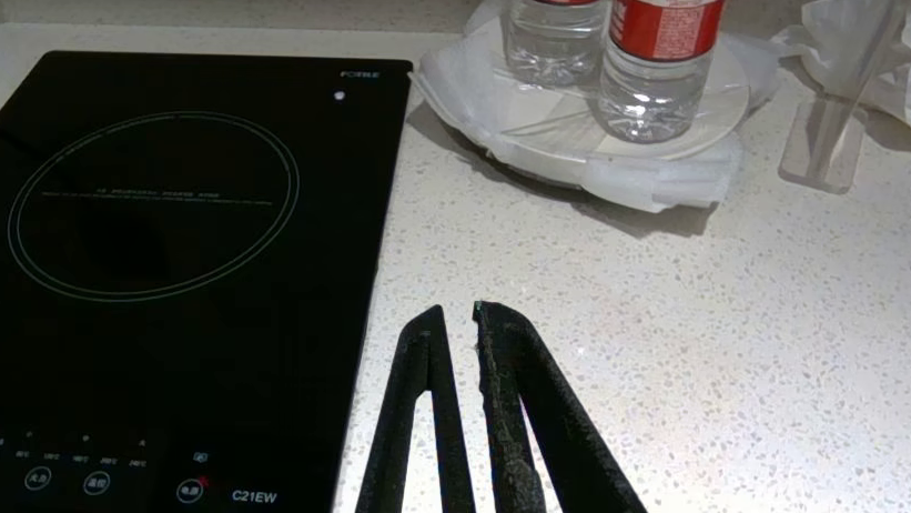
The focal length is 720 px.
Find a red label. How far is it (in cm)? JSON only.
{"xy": [661, 34], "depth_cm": 39.8}
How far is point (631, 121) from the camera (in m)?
0.451
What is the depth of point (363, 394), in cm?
37.7
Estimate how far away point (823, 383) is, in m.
0.382
